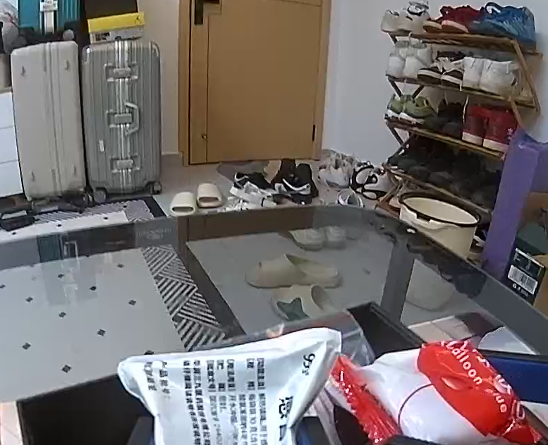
The spot at pixel (x=123, y=25) sits 1.77 metres from the camera.
The spot at pixel (x=3, y=134) lies at roughly 1.61 metres from the camera.
The image puts the spot at pixel (x=351, y=257) at a depth of 0.48 metres.
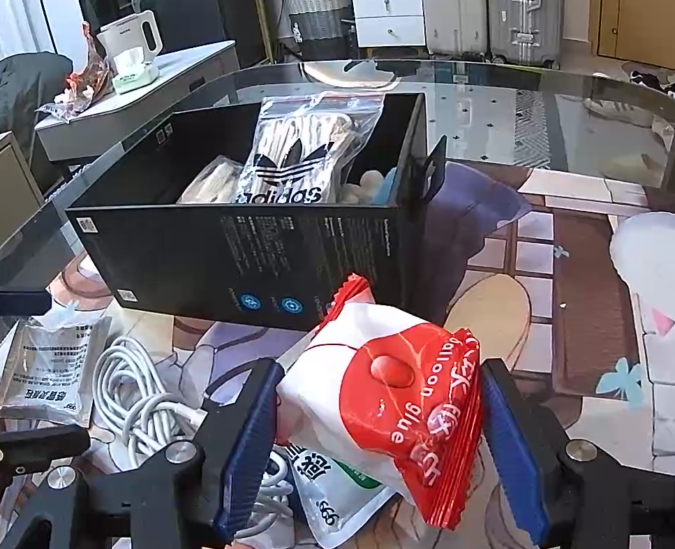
The spot at pixel (x=479, y=35) sits 1.68 metres from the camera.
The spot at pixel (x=94, y=491) lies at roughly 0.07 metres from the camera.
The image puts the spot at pixel (x=223, y=515) at a depth of 0.06 metres.
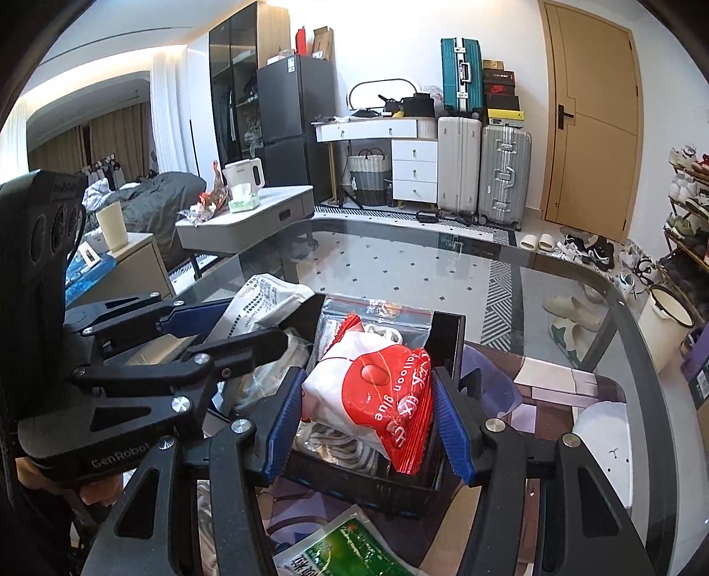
The spot at pixel (x=539, y=344) sits 0.25 metres from the camera.
The spot at pixel (x=455, y=428) lies at roughly 0.08 metres from the camera.
The image puts the spot at pixel (x=239, y=211) at a depth of 1.06 metres.
